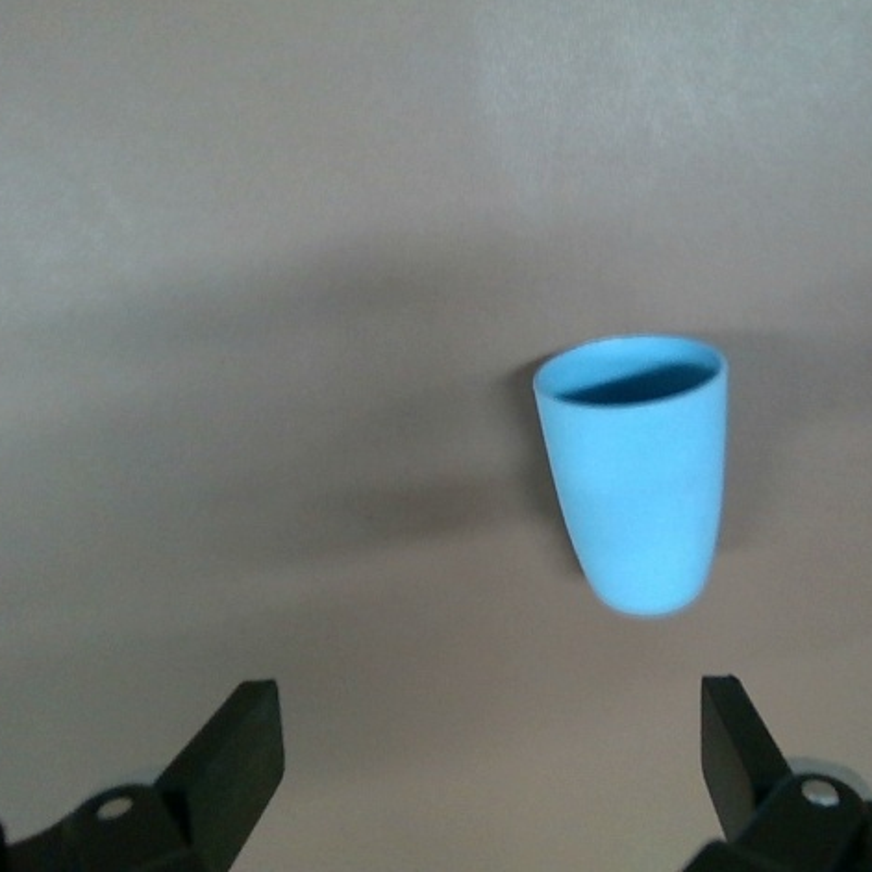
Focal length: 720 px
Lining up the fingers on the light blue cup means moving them 2 inches right and 0 inches up.
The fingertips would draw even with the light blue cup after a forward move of 5 inches.
